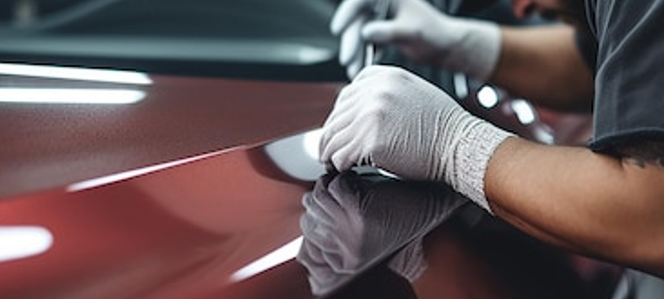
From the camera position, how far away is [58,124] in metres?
1.09

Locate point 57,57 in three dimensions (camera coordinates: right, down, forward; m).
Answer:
(-0.37, -0.13, 1.43)

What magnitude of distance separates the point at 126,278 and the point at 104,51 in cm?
74

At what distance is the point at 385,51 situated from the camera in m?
1.55

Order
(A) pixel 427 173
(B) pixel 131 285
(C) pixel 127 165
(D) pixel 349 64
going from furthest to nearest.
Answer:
(D) pixel 349 64 > (A) pixel 427 173 > (C) pixel 127 165 > (B) pixel 131 285

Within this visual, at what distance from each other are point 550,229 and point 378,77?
11.0 inches

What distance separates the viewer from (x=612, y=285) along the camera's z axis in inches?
49.9

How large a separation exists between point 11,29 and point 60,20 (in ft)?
0.26

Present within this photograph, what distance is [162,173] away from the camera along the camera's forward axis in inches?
38.4

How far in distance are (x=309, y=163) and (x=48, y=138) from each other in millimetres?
268

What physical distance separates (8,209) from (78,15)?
0.92 metres

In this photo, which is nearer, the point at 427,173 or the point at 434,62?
the point at 427,173

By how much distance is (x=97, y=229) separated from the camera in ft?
2.81

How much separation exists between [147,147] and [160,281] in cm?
25

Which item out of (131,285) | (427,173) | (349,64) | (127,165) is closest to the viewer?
(131,285)

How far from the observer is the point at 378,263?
912 mm

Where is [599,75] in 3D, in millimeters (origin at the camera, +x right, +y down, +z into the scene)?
(271, -76, 1025)

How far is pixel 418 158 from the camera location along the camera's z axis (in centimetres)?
115

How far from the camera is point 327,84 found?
140 cm

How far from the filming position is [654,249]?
3.29ft

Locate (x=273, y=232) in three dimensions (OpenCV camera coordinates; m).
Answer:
(-0.05, 0.08, 0.92)

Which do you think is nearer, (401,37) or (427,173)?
(427,173)

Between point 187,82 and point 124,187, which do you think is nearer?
point 124,187
